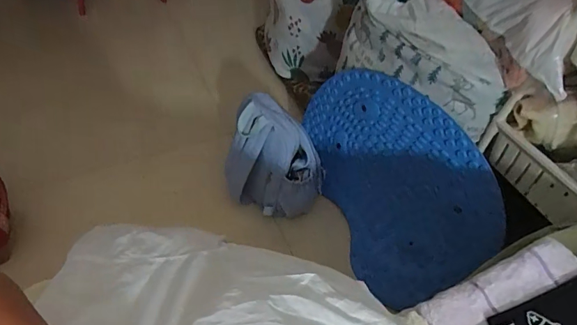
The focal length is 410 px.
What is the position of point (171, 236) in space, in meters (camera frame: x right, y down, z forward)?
(-0.164, 0.104, 0.570)

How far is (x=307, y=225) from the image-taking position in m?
1.16

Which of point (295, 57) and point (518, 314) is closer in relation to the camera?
point (518, 314)

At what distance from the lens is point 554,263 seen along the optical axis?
0.58m

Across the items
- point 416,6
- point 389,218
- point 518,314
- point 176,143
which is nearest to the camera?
point 518,314

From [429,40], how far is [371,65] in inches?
8.56

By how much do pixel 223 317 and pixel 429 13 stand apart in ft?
2.59

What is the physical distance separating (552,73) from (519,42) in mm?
79

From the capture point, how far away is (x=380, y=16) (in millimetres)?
940

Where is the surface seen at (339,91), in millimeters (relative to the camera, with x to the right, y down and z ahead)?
(137, -196, 1136)

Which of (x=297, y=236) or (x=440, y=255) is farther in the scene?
(x=297, y=236)

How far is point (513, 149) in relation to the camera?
86.7 cm

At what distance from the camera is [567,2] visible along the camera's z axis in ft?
2.25

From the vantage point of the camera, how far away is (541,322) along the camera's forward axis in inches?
20.77

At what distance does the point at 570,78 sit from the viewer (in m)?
0.83

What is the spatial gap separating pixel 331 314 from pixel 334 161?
30.56 inches

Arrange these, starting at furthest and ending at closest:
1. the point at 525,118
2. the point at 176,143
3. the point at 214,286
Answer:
the point at 176,143 > the point at 525,118 > the point at 214,286

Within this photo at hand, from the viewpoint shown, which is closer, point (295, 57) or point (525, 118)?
point (525, 118)

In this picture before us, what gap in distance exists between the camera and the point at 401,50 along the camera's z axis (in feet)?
3.07

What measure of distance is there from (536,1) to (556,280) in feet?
1.51

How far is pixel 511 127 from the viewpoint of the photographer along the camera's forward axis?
0.85m

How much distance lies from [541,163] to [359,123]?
439 millimetres

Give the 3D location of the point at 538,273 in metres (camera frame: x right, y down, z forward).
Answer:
(0.337, 0.149, 0.571)
